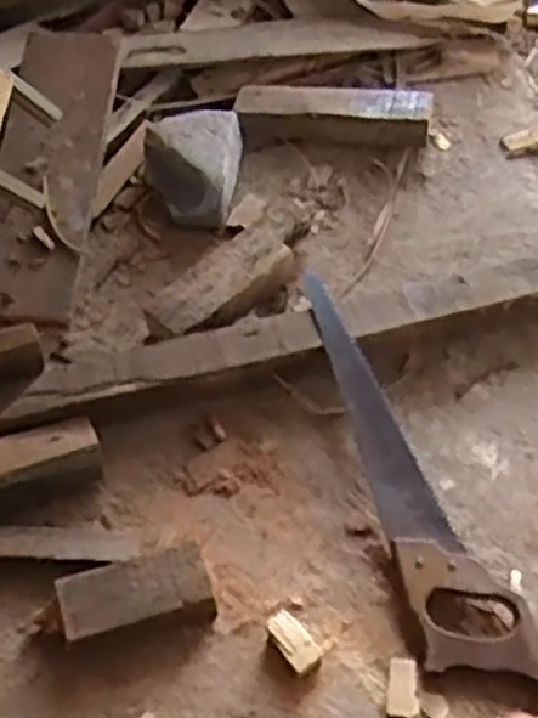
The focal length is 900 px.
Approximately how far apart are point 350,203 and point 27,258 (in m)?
0.390

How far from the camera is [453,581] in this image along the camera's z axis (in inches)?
30.31

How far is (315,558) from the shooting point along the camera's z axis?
0.810 metres

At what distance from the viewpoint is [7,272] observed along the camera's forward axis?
3.227 ft

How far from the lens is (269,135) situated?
1115 mm

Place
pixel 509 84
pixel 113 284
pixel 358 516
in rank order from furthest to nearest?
pixel 509 84
pixel 113 284
pixel 358 516

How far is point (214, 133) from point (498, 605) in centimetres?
60.2

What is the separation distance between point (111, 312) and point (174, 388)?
6.31 inches

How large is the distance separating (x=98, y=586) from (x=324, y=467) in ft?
0.795

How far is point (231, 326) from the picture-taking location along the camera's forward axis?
0.903 m

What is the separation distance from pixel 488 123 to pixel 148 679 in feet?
2.548

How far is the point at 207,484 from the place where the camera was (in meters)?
0.852

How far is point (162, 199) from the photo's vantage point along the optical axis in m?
1.064

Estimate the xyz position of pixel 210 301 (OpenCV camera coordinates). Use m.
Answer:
(-0.060, -0.058, 0.927)

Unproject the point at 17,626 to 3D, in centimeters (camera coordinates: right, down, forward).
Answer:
(-22.1, 23.5, 77.7)

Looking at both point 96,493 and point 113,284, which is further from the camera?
point 113,284

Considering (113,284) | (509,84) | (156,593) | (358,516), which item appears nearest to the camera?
(156,593)

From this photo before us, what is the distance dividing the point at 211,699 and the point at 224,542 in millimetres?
142

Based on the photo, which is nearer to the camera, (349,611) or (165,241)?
(349,611)

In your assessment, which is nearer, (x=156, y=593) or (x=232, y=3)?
(x=156, y=593)

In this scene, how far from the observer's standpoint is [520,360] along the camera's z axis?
93.7 cm

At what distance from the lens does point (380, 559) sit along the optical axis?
0.804m

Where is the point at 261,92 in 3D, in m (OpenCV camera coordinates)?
(-0.010, -0.324, 1.111)
